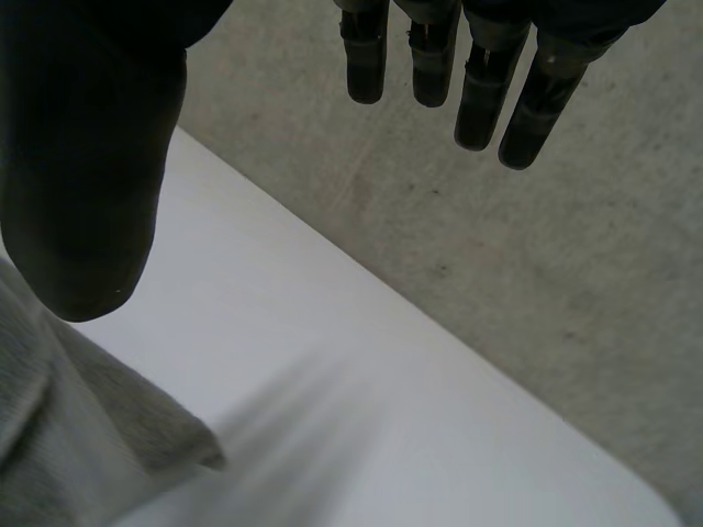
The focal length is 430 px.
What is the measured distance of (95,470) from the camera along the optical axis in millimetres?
231

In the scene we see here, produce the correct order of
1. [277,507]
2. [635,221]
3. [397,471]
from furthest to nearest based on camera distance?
[635,221] > [397,471] > [277,507]

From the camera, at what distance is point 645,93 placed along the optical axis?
1.754 feet

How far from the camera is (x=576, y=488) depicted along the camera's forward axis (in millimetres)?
494

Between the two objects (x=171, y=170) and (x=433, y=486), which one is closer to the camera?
(x=433, y=486)

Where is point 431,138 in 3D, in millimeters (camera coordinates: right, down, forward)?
(125, -182, 648)

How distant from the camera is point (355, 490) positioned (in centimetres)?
32.0

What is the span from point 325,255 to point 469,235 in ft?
0.722

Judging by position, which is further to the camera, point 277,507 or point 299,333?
point 299,333

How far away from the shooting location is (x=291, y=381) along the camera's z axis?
1.265 feet

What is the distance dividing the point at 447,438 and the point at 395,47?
54.4cm

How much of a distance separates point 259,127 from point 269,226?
21.6cm

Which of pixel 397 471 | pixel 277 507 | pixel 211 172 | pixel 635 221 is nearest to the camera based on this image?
pixel 277 507

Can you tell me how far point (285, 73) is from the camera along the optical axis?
727 mm

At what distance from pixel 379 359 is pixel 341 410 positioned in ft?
0.392

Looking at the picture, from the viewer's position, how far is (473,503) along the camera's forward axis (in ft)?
1.247

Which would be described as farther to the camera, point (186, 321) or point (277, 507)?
point (186, 321)

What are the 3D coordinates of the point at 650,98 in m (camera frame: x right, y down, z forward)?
(0.377, -0.201, 0.533)

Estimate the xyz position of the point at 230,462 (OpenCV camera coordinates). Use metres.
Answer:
(-0.078, 0.135, 0.286)

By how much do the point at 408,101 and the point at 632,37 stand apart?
0.953ft

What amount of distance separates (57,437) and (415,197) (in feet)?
1.794

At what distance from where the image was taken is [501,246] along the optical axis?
63.2cm

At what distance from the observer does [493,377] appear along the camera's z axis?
62.9 cm
